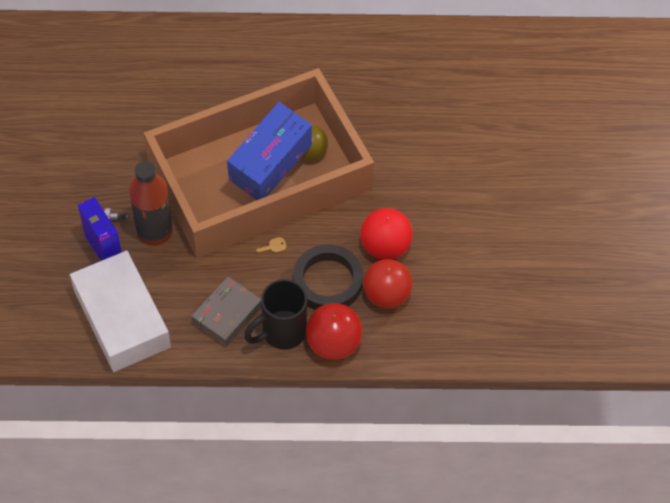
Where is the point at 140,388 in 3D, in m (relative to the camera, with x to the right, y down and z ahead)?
(-0.406, 0.285, 3.218)

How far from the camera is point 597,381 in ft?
7.45

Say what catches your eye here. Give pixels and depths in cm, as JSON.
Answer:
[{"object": "box", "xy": [226, 311], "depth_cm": 229.0}]

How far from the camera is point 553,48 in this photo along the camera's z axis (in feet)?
8.48

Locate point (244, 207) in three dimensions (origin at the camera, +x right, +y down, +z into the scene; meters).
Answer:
(-0.137, -0.066, 2.325)

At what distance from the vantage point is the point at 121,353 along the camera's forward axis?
7.307 feet

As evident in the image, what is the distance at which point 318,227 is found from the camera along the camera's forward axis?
94.37 inches

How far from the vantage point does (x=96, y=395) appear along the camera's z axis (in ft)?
10.53

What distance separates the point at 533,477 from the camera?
1.75 m

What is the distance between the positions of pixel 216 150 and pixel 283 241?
0.20 metres

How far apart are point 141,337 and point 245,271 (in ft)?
0.69

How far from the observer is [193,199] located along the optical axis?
7.926ft

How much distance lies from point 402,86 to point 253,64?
250 mm

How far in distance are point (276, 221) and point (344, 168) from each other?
13.3 cm

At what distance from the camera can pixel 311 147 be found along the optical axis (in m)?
2.41

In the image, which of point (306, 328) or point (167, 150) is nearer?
point (306, 328)

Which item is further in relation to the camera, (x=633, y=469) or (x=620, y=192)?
(x=620, y=192)

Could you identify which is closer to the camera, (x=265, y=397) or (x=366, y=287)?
(x=366, y=287)
